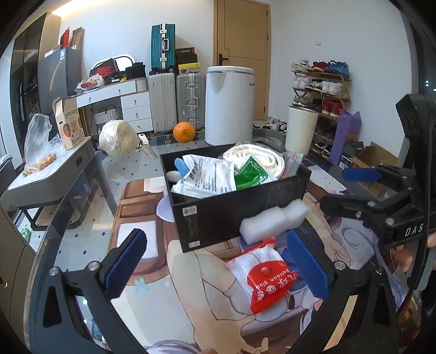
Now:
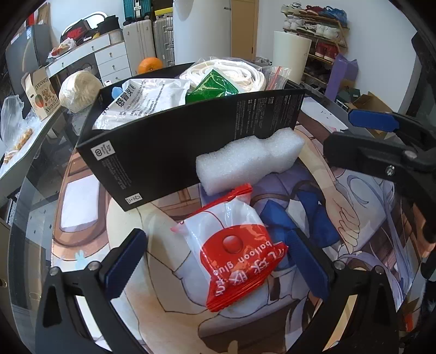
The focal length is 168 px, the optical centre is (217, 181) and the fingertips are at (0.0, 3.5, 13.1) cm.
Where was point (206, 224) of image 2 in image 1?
[250, 260]
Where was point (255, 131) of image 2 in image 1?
[278, 203]
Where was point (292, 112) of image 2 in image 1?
[302, 188]
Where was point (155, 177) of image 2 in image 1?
[214, 230]
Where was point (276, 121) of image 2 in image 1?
[291, 194]
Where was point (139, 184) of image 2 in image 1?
[202, 234]
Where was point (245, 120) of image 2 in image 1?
[273, 196]
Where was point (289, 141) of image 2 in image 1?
[299, 208]
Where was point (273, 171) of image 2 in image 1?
[288, 229]
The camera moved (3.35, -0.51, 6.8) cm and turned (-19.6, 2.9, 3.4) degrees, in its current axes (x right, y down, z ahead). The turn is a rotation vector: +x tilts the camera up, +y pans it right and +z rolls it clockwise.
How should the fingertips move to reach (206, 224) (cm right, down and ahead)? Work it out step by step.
In image 1: (250, 260)
Lens distortion: too large to triangulate
Estimated depth: about 9.9 cm
Right of the camera = (x - centre x) * depth / focal length = (206 - 217) * 9.9 / 168 = -0.6 cm
Down from the camera = (y - centre y) * depth / focal length = (224 - 181) * 9.9 / 168 = 2.5 cm
From the fingertips = (right, down, depth) - fingertips = (-0.6, 2.5, 9.9) - (0.0, 3.5, 13.1) = (-0.6, -1.0, -3.2) cm
Between the fingers? maybe
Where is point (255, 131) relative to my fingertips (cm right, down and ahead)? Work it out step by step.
In image 1: (278, 203)
Lens distortion: too large to triangulate
Estimated depth: about 12.9 cm
Right of the camera: about 3.1 cm
Down from the camera: about -4.0 cm
From the fingertips = (right, down, depth) - fingertips = (3.1, -4.0, 12.9) - (0.0, 3.5, 13.1) = (3.1, -7.5, -0.2) cm
Between the fingers? no
